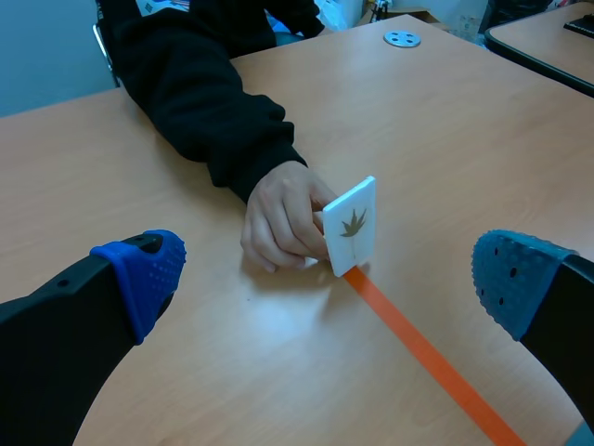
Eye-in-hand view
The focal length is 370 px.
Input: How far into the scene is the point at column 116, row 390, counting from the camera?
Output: 28.2 centimeters.
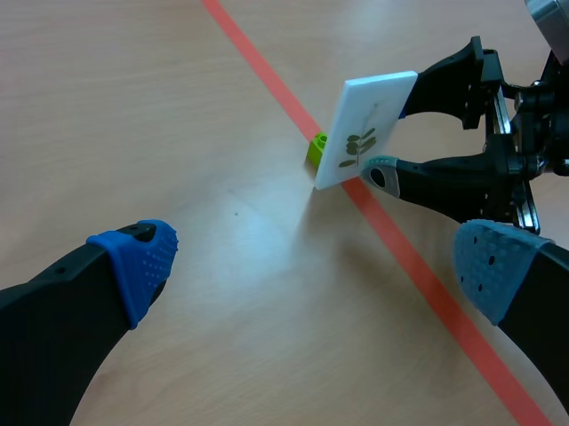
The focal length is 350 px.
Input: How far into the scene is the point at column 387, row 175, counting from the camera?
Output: 22.0 centimeters.
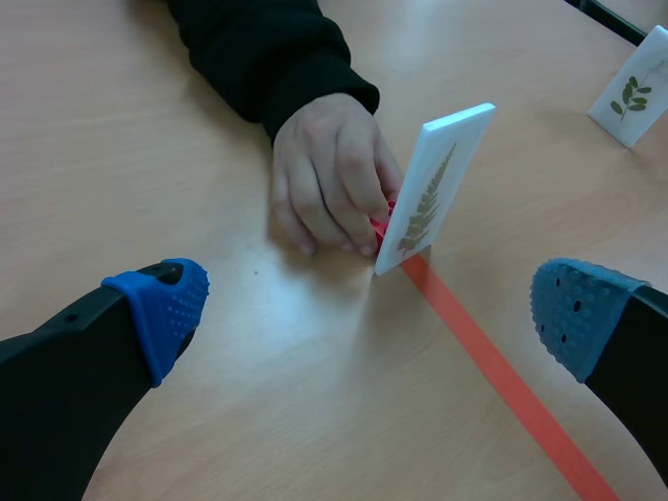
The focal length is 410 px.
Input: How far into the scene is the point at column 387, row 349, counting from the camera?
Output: 24.1 centimeters.
